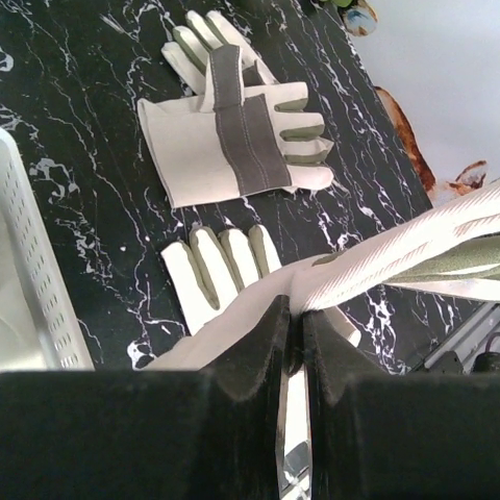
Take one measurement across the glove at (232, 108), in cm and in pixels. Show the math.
Real span: about 17.2 cm
Endpoints: (224, 46), (243, 195)
Span in pixels = sqrt((243 - 224)^2 + (195 - 46)^2) = 150 px
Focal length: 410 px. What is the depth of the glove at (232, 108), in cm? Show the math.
Distance = focal length * real span / span in pixels = 410 * 17.2 / 150 = 47.0 cm
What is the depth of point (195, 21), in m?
0.518
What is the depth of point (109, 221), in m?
0.397
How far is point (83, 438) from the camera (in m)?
0.031
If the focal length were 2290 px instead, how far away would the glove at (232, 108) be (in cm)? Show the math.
Distance = focal length * real span / span in pixels = 2290 * 17.2 / 150 = 262.6 cm
